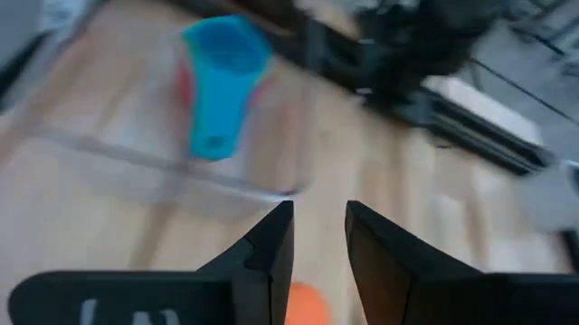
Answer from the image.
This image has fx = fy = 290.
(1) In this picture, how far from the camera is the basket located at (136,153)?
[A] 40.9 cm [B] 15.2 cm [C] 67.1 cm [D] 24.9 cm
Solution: D
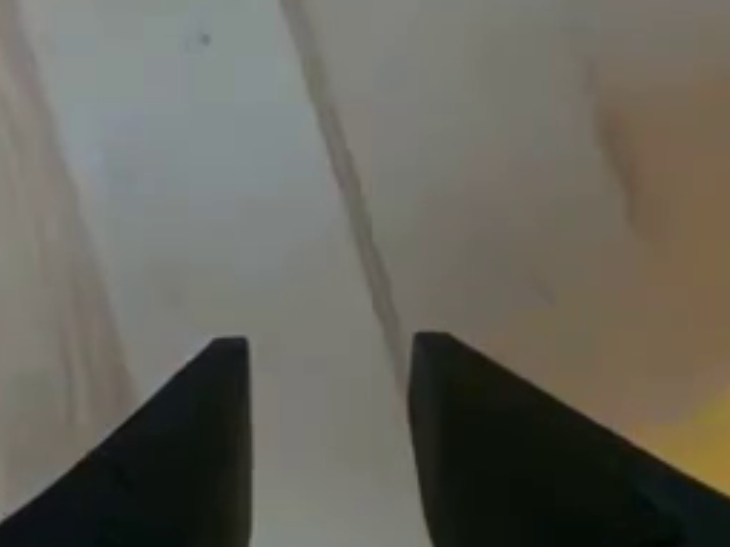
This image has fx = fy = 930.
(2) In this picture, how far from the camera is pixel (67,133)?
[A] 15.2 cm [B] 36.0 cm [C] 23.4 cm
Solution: A
